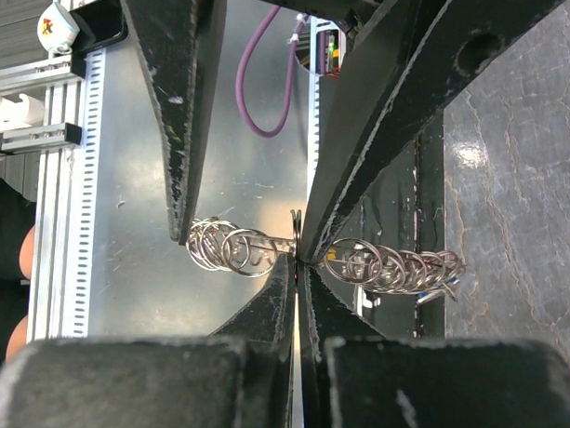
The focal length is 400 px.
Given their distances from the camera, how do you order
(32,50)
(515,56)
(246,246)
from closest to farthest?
1. (246,246)
2. (515,56)
3. (32,50)

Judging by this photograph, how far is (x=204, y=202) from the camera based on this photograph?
541 millimetres

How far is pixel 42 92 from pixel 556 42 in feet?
2.430

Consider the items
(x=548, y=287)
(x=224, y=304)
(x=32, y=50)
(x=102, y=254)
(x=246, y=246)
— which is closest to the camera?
(x=246, y=246)

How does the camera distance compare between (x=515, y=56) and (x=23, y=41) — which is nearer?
(x=515, y=56)

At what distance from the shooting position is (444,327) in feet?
1.363

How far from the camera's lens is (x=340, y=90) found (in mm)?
116

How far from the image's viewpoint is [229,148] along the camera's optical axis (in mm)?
535

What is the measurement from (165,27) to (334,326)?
6.5 cm

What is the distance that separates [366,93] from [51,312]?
0.681 m

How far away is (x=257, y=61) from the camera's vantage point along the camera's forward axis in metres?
0.530

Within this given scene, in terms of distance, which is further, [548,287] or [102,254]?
[102,254]

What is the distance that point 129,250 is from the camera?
58.2 centimetres

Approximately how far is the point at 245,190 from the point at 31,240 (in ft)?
1.441

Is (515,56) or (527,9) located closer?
(527,9)

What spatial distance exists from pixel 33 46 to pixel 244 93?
189.7 cm

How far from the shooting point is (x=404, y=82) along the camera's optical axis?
7.9 centimetres

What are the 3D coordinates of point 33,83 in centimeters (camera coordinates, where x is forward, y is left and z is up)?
(66.6, 40.9, 21.3)

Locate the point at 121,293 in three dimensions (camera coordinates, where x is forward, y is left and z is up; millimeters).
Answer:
(581, 233, -114)

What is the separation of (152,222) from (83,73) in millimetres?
277

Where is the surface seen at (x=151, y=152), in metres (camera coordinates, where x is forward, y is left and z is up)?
(0.584, 0.191, 0.089)

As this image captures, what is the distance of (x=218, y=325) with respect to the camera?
518 mm

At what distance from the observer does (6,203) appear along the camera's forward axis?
77.1 centimetres
